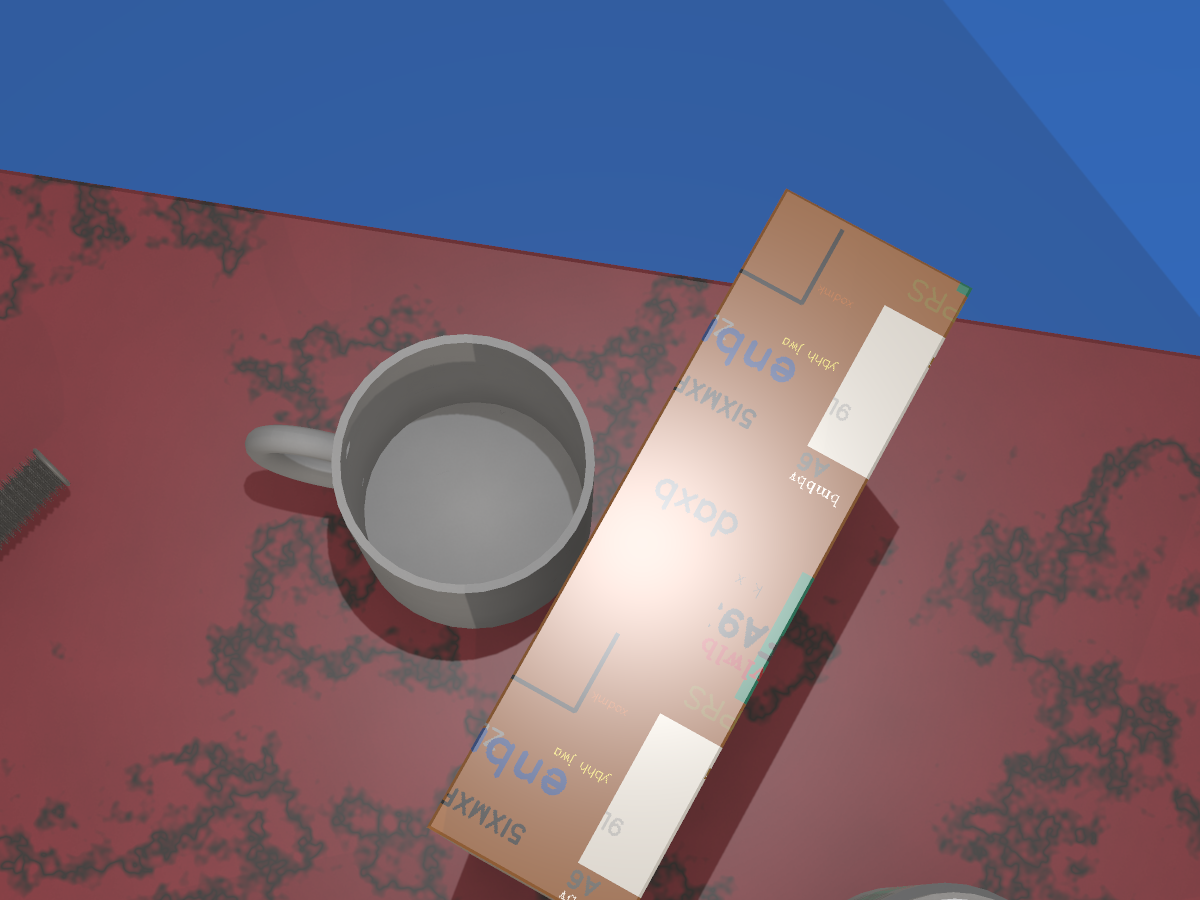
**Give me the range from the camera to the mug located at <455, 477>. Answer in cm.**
Approx. 96.9 centimeters

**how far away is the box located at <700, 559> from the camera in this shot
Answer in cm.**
Approx. 67.7 centimeters

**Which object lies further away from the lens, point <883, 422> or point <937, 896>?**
Point <937, 896>

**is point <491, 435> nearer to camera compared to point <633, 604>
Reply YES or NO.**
NO

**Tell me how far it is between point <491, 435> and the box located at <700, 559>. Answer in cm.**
Approx. 30.4 centimeters

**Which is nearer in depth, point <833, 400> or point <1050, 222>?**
Point <833, 400>

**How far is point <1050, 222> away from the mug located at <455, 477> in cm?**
Approx. 80.6 centimeters

